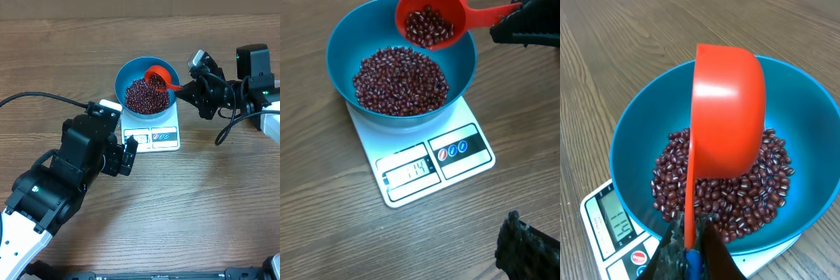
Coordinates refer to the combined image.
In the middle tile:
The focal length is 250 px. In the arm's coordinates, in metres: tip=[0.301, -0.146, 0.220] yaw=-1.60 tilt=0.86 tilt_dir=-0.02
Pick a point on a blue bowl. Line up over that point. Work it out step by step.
Blue bowl: pixel (337, 66)
Going straight down, the gripper lands at: (385, 242)
Gap right in the image ≈ -0.057 m
Gap up in the image ≈ 0.193 m
Image right, in the arm's axes = (cos(yaw), sin(yaw)) = (cos(-1.60), sin(-1.60)) = (-0.029, -1.000)
Image up, in the arm's axes = (-sin(yaw), cos(yaw)) = (1.000, -0.029)
Move = gap right * image right + gap up * image up = -0.057 * (-0.029, -1.000) + 0.193 * (1.000, -0.029) = (0.195, 0.051) m
New position = tip + move = (0.301, -0.146) + (0.195, 0.051) = (0.496, -0.095) m
Length of the move = sqrt(0.195^2 + 0.051^2) = 0.202 m
Lined up before moving (within 0.02 m)? 0.202 >= 0.02, so no
